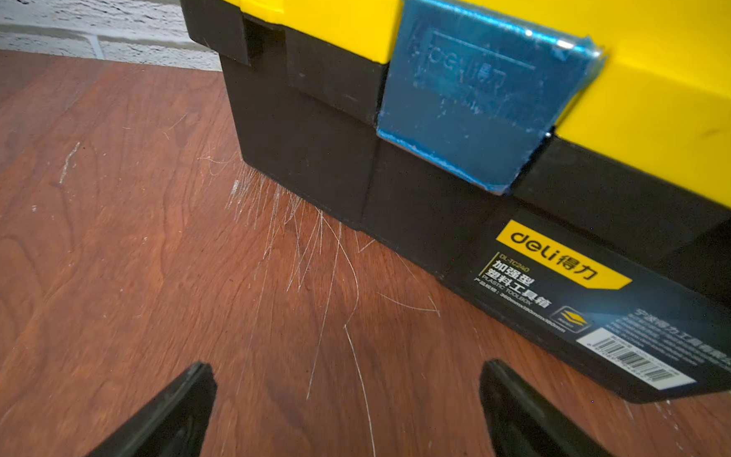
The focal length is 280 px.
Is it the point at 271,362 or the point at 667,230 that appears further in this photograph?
the point at 271,362

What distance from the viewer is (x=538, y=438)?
0.078 metres

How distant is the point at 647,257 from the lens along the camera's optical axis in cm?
11.3

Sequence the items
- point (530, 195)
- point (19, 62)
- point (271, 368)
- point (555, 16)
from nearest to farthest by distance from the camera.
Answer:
point (555, 16)
point (530, 195)
point (271, 368)
point (19, 62)

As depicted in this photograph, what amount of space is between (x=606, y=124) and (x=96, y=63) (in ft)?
1.595

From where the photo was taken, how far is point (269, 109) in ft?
0.592

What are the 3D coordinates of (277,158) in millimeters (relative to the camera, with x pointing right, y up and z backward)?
(-69, 51, -211)

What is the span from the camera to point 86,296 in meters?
0.162

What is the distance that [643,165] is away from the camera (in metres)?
0.096

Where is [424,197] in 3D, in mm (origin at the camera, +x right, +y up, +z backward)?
(32, 16, -158)

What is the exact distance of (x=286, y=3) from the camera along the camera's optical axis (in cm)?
12.2

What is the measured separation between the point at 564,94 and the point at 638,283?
0.291ft

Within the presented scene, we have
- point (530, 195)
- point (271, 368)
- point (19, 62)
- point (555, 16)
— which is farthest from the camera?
point (19, 62)

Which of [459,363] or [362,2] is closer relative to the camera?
[362,2]

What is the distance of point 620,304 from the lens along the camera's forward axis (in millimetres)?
139

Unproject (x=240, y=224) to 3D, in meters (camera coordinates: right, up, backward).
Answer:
(-0.095, 0.003, -0.206)

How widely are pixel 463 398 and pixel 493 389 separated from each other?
7.9 cm

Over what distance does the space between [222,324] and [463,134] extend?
0.162 meters

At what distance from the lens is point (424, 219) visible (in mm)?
170

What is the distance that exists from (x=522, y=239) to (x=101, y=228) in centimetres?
27.0

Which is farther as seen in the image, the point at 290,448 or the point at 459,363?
the point at 459,363

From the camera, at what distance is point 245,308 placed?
0.172 m

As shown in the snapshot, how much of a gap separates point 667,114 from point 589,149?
0.75 inches
